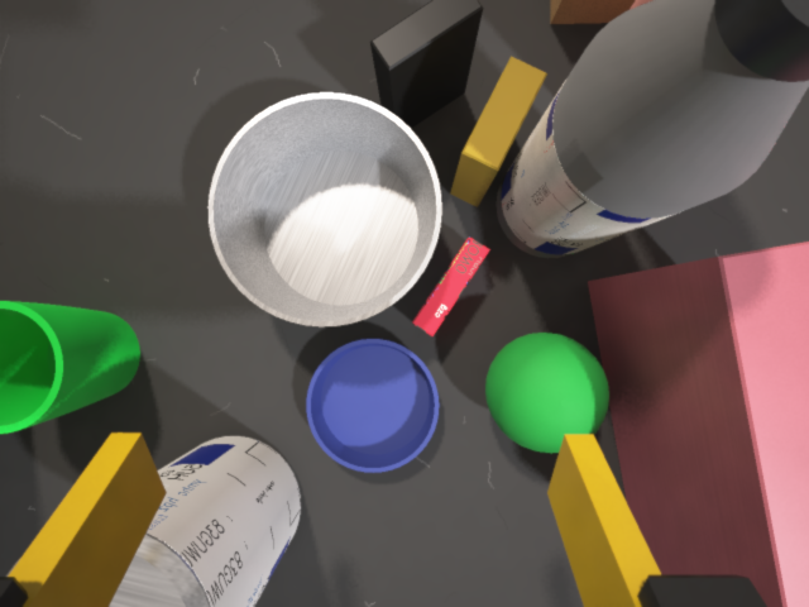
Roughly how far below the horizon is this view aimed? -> 88 deg
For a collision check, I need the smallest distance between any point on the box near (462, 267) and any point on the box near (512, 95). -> 2.2 centimeters
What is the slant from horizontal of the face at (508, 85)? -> 0 deg
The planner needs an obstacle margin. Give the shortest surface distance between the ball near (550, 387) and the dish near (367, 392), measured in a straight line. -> 2.4 centimeters
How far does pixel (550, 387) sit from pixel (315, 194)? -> 15.5 centimeters
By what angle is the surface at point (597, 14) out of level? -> 90 deg
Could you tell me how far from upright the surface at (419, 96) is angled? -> 0 deg
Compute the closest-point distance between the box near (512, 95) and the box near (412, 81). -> 2.0 centimeters
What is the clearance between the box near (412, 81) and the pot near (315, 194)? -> 0.8 centimeters
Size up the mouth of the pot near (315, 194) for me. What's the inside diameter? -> 10.0 centimeters
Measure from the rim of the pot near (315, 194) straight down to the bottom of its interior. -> 4.3 centimeters
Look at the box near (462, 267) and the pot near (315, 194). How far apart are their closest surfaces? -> 1.2 centimeters
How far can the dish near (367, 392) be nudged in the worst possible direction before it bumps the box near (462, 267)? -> 1.3 centimeters
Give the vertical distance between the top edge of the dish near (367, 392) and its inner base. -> 1.4 centimeters
